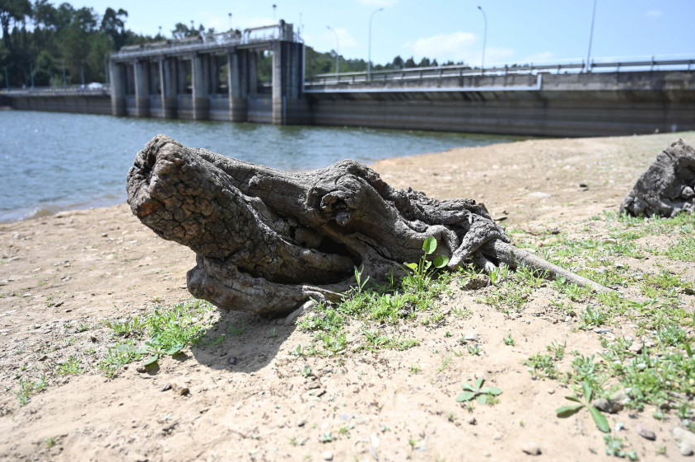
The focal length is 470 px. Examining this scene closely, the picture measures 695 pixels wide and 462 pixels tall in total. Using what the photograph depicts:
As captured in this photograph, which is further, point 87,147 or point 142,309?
point 87,147

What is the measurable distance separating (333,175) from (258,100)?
50499 millimetres

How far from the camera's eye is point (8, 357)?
416 centimetres

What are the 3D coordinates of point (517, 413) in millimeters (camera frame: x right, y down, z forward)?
(993, 1066, 2758)

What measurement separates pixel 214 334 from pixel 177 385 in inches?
32.5

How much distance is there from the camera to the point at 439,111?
138 feet

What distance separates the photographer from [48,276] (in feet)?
22.0

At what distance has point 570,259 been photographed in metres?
5.12

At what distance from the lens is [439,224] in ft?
16.9

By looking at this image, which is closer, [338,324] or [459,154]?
[338,324]

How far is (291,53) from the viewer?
4860cm

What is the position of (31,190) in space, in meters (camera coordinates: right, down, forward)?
(-9.54, -1.22, 14.40)

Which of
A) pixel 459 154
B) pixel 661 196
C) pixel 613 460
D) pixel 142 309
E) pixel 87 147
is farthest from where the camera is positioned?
pixel 87 147

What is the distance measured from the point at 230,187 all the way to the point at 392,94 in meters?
41.6

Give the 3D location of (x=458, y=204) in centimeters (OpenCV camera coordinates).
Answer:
(123, -29, 526)

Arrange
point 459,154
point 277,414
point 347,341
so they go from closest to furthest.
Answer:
point 277,414 → point 347,341 → point 459,154

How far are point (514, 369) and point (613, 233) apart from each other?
382 centimetres

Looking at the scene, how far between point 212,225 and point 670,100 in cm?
3409

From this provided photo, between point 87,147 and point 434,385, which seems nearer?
point 434,385

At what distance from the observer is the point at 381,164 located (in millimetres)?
18252

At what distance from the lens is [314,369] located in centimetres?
349

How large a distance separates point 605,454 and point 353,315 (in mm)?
2205

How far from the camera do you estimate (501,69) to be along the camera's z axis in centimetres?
3639
